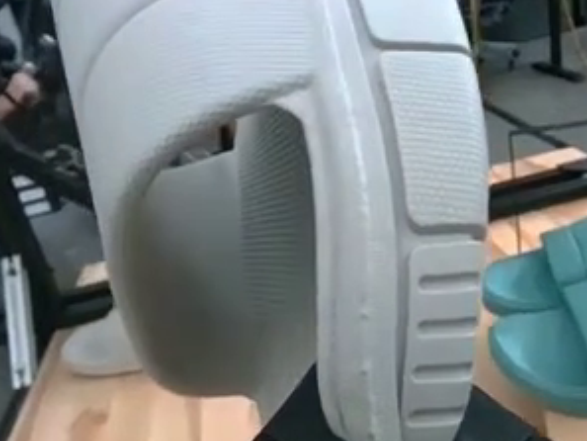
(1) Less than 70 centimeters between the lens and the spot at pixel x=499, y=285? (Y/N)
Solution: Y
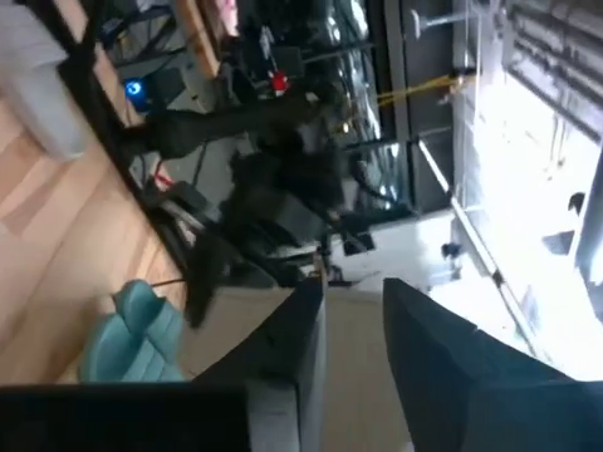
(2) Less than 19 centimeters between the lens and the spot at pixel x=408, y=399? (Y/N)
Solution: Y
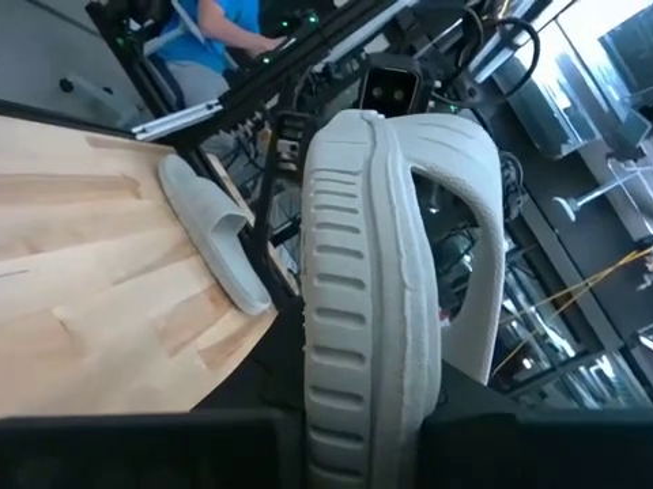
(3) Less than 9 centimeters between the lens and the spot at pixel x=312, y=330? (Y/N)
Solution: Y
